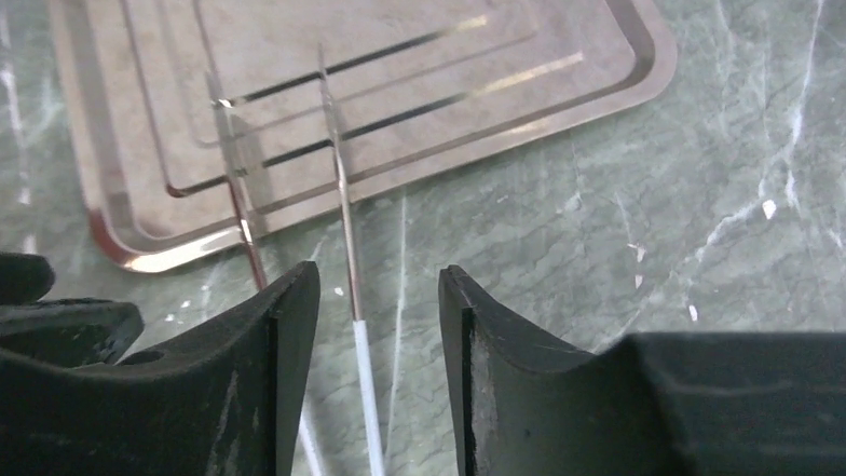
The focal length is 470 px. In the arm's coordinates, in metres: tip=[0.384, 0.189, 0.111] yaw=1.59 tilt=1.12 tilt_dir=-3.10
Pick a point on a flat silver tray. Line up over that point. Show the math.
Flat silver tray: pixel (363, 26)
Going straight down, the gripper lands at: (396, 301)
Gap right in the picture ~ -0.021 m
Gap up in the picture ~ 0.167 m
Picture right, in the arm's axes = (cos(yaw), sin(yaw)) = (cos(1.59), sin(1.59)) = (-0.019, 1.000)
Picture up, in the arm's axes = (-sin(yaw), cos(yaw)) = (-1.000, -0.019)
Move = gap right * picture right + gap up * picture up = -0.021 * (-0.019, 1.000) + 0.167 * (-1.000, -0.019) = (-0.167, -0.024) m
Target = tip + move = (0.384, 0.189) + (-0.167, -0.024) = (0.217, 0.165) m
Length of the move = sqrt((-0.167)**2 + (-0.024)**2) = 0.169 m
Lined up before the move (within 0.02 m)? 0.169 >= 0.02, so no
